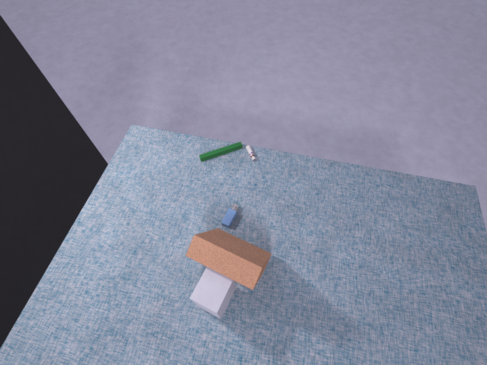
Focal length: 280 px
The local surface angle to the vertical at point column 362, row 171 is 90 degrees.
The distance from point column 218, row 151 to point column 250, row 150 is 78 mm.
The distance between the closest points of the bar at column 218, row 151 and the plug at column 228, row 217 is 139 mm.
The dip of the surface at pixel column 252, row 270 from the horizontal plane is 29 degrees.
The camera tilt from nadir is 31 degrees.
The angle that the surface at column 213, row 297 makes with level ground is 0 degrees.
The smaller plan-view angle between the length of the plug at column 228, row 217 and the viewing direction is 25 degrees.
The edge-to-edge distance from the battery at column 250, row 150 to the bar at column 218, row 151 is 9 mm.
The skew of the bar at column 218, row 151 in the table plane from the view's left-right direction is 23 degrees.
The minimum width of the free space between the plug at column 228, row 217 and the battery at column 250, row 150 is 125 mm.
